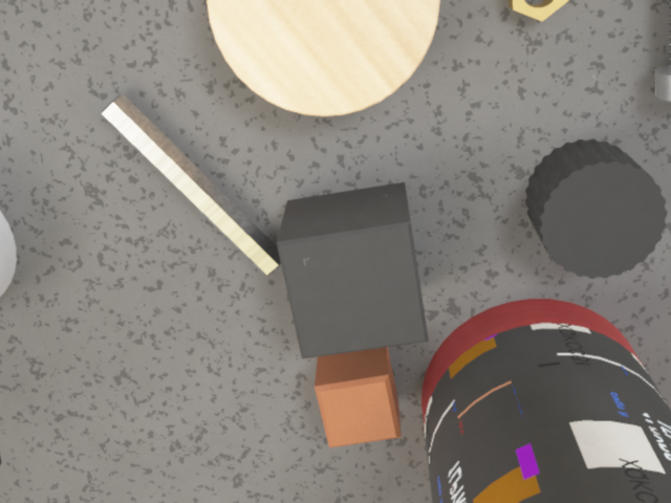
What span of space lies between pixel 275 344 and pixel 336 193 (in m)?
0.049

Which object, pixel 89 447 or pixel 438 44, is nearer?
pixel 438 44

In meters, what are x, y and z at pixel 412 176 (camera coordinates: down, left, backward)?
(-0.020, -0.020, -0.216)

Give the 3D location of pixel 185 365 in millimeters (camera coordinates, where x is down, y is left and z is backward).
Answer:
(33, 44, -240)

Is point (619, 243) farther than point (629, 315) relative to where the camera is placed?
No

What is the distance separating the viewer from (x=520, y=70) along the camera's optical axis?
0.673ft

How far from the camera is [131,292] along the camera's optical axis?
232mm

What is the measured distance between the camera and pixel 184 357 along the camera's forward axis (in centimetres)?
23.9

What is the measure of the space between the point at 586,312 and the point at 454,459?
63 mm

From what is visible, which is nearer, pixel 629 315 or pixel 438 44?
pixel 438 44

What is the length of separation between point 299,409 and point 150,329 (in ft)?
0.162

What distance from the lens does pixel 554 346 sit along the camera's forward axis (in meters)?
0.204

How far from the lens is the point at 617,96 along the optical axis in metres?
0.207

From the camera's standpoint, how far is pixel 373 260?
0.192 metres

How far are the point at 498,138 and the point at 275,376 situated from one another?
0.093 metres

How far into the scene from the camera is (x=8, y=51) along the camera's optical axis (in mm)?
207

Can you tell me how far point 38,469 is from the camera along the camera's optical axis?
0.256 m
